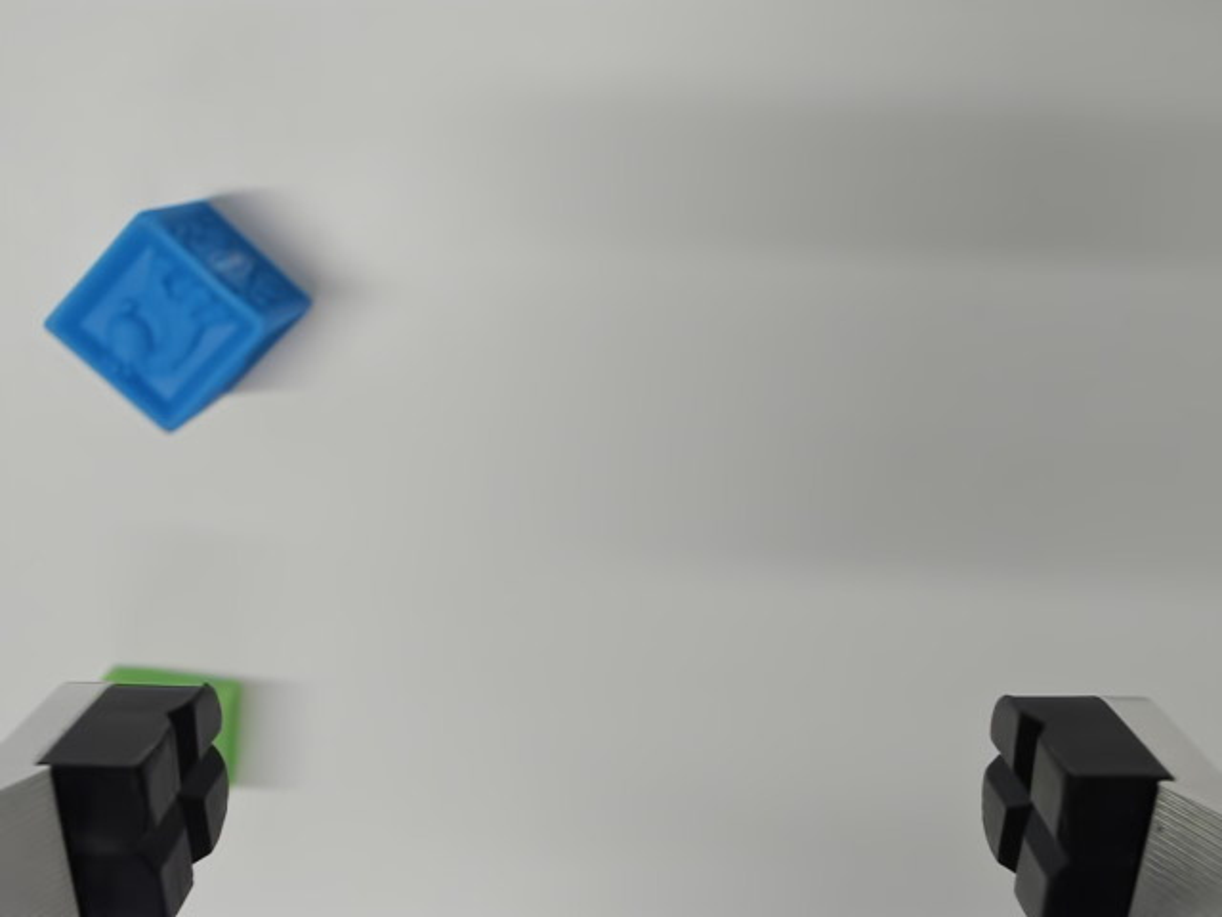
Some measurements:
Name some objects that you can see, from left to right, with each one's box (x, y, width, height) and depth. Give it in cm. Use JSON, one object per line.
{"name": "blue cube block", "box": [46, 203, 263, 227], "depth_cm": 32.6}
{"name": "green block", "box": [103, 667, 139, 114], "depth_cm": 42.3}

